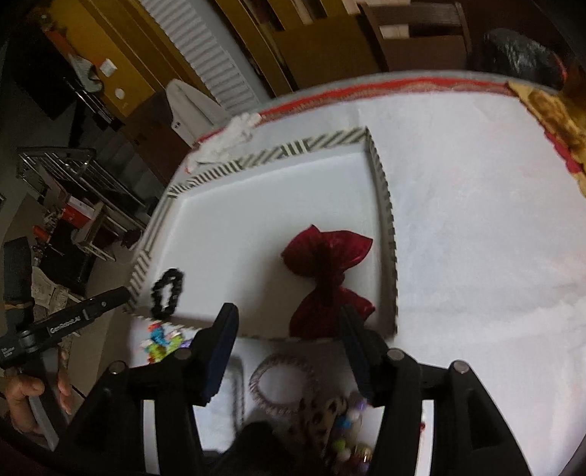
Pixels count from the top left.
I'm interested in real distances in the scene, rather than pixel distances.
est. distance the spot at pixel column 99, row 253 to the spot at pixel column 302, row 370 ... 313 cm
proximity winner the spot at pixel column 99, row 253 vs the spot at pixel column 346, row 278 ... the spot at pixel column 346, row 278
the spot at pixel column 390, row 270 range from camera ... 16 cm
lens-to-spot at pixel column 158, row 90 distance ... 77 cm
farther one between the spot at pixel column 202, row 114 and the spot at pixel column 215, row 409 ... the spot at pixel column 202, row 114
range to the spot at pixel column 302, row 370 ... 16 cm
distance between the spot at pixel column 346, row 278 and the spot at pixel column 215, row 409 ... 17 cm
